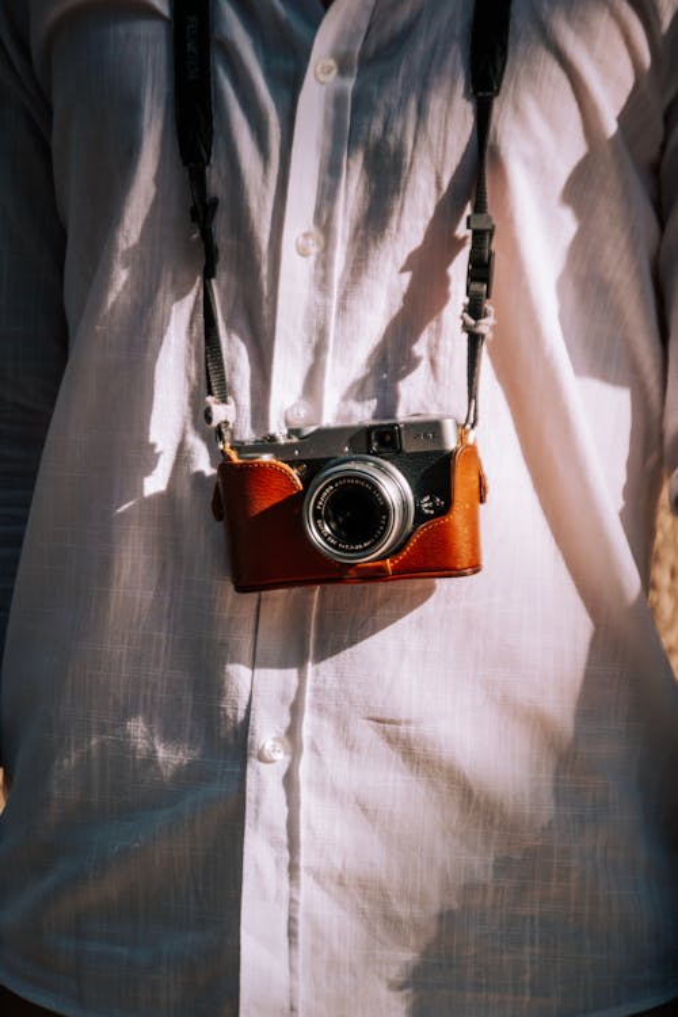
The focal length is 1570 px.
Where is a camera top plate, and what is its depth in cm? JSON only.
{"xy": [357, 440], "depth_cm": 77.5}
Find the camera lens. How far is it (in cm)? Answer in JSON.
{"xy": [358, 509], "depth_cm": 76.7}
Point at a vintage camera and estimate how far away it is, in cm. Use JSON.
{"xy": [353, 503], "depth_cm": 76.8}
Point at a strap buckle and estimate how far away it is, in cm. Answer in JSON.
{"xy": [480, 255], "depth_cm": 78.0}
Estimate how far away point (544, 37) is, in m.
0.80
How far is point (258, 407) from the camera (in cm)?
81.3
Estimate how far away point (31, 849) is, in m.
0.83
